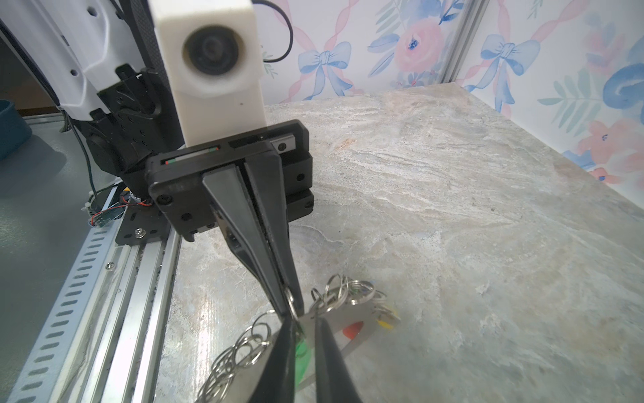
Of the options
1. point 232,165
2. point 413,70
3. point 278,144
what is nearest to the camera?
point 232,165

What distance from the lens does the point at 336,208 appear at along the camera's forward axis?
36.4 centimetres

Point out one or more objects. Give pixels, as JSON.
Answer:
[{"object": "yellow-headed key", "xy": [384, 323]}, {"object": "green-headed key", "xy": [302, 350]}, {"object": "red-headed key", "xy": [351, 329]}]

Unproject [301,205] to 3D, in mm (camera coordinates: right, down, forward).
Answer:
(-3, 4, 179)

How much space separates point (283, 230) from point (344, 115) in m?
0.495

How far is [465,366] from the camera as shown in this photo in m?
0.228

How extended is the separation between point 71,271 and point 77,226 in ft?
0.266

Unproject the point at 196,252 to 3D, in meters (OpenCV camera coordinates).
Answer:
(-0.152, 0.067, 0.318)

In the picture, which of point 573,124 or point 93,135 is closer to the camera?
point 93,135

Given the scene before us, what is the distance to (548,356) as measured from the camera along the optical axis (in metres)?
0.233

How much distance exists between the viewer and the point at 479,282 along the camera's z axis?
0.282 m

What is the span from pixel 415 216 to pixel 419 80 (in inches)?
21.11

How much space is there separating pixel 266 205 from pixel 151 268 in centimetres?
27.6

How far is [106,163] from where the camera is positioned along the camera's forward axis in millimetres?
297

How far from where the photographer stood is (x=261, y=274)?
107mm

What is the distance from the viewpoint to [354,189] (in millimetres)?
390

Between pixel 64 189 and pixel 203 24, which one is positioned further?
pixel 64 189

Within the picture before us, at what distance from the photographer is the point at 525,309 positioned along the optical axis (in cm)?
26.2
